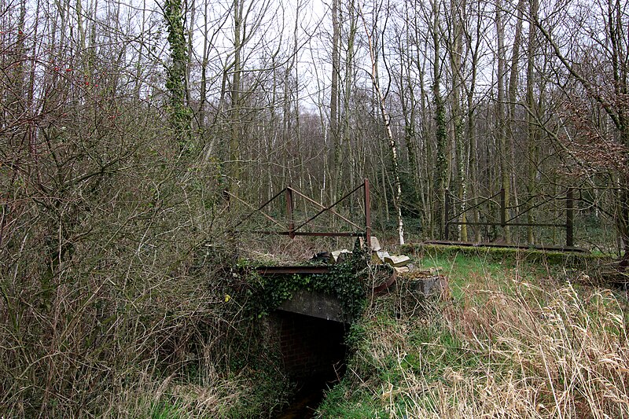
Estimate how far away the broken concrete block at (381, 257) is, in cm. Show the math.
Edges: (371, 256), (390, 256)
Real size ≈ 32.8 cm
Size in pixels = 390 − 371 = 19 px
Focal length ≈ 440 px
Depth = focal length × real size / size in pixels = 440 × 32.8 / 19 = 759.6 cm
